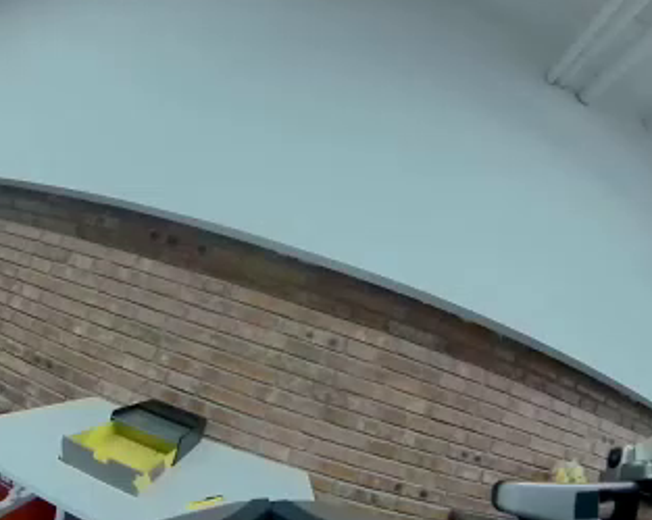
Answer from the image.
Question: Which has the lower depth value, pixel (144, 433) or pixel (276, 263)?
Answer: pixel (144, 433)

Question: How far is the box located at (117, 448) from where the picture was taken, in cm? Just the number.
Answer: 53.2

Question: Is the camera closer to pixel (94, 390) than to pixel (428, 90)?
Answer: yes

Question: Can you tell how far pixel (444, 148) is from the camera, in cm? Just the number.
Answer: 115.8

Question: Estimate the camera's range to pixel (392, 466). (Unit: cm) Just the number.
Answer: 92.0

